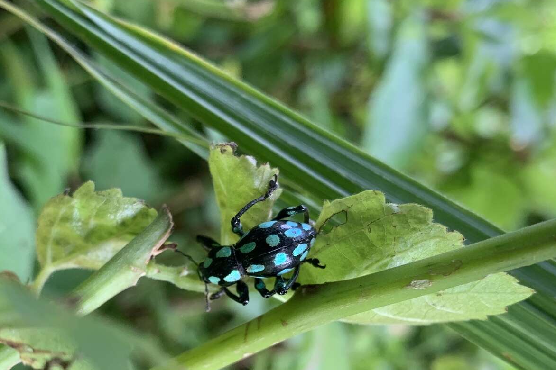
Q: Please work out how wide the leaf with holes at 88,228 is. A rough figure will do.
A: 9 millimetres.
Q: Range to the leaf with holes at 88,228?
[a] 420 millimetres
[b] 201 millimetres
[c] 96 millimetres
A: c
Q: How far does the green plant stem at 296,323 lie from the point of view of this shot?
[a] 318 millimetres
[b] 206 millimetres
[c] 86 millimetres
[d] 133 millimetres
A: c
